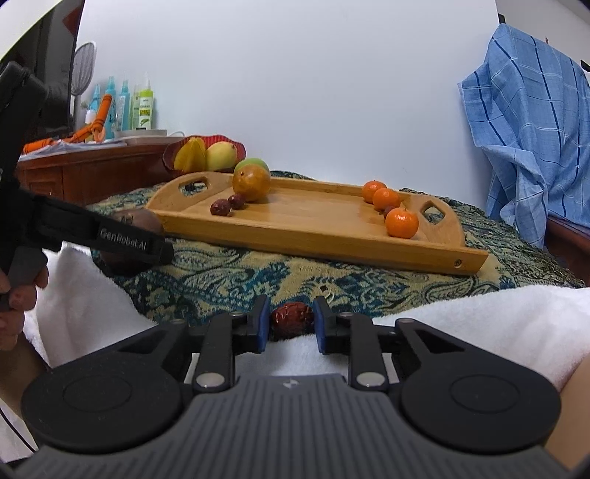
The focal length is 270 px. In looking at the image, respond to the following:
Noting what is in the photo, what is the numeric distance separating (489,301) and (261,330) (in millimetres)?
165

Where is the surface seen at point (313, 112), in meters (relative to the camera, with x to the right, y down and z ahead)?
(0.063, -0.377, 0.782)

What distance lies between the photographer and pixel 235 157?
636 mm

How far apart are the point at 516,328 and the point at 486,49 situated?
94.7cm

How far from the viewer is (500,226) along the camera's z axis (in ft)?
1.473

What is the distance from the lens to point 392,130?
0.749m

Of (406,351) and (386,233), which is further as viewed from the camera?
(386,233)

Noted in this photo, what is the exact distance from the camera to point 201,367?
62mm

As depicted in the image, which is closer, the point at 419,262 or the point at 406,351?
the point at 406,351

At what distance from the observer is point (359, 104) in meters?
0.746

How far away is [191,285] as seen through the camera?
20.7 cm

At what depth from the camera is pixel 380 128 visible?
0.756 metres

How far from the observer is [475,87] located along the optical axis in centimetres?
60.5

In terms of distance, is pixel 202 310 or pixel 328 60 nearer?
pixel 202 310

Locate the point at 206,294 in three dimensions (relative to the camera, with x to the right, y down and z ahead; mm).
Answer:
(-65, 45, 198)

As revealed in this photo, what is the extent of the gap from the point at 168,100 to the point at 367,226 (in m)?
0.917

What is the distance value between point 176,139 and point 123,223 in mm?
727

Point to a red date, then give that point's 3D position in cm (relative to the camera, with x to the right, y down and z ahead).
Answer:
(291,316), at (0.0, 3.8, 12.6)
